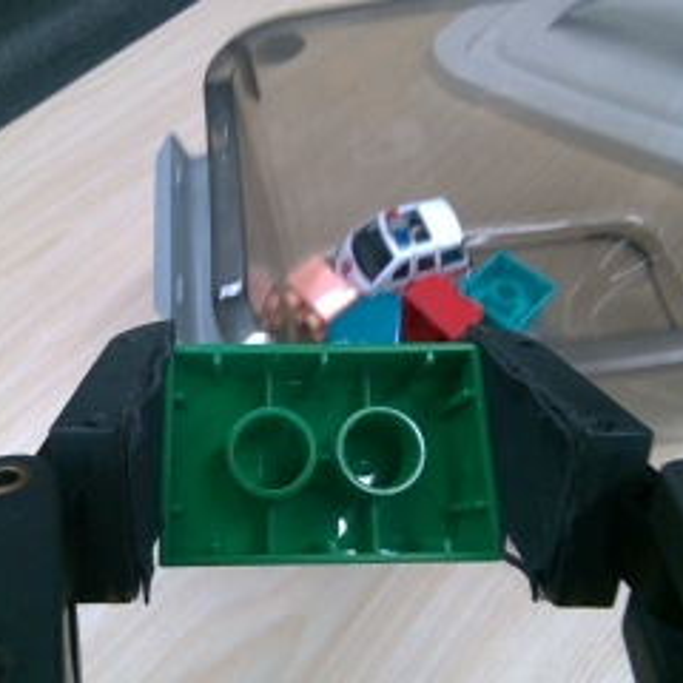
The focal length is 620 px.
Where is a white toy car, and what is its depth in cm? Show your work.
Pixel: (408, 246)
Endpoints: (337, 262), (462, 232)
Span in the image = sqrt((462 - 337)^2 + (262 - 232)^2) = 129 px
True span ≈ 6.1 cm
Depth = focal length * true span / span in the image = 620 * 6.1 / 129 = 29.3 cm
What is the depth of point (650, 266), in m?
0.312
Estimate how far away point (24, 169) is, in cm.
40.3
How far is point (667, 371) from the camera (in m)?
0.153
